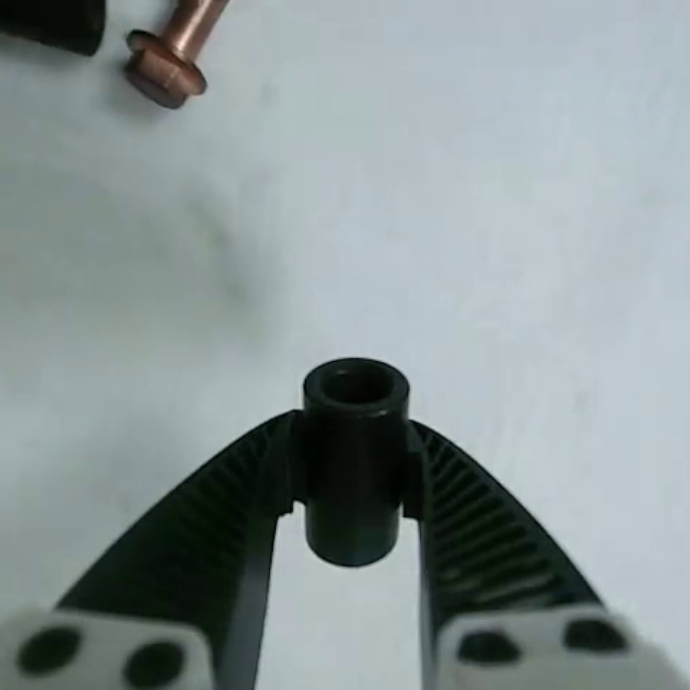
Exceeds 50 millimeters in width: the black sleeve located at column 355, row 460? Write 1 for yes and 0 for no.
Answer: 0
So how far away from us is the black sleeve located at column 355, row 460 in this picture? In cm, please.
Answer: The camera is 12.1 centimeters from the black sleeve located at column 355, row 460.
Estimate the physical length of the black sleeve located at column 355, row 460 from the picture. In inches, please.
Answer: Looks like 1.7 inches.
